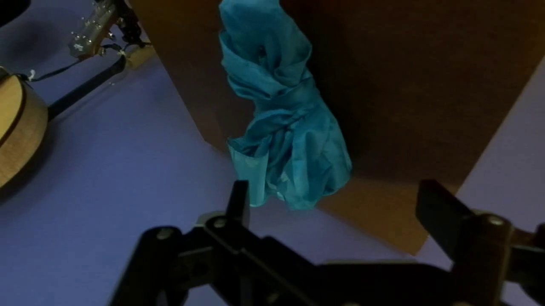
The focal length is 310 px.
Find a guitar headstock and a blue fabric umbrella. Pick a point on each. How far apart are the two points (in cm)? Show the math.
Guitar headstock: pixel (84, 45), depth: about 63.0 cm
Blue fabric umbrella: pixel (290, 157), depth: about 23.7 cm
Difference across the image: about 45.5 cm
Depth difference = 63.0 - 23.7 = 39.3 cm
Total distance = sqrt(difference across the image^2 + depth difference^2) = sqrt(45.5^2 + 39.3^2) = 60.1 cm
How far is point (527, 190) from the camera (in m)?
0.426
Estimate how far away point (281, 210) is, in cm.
45.6
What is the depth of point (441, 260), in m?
0.378
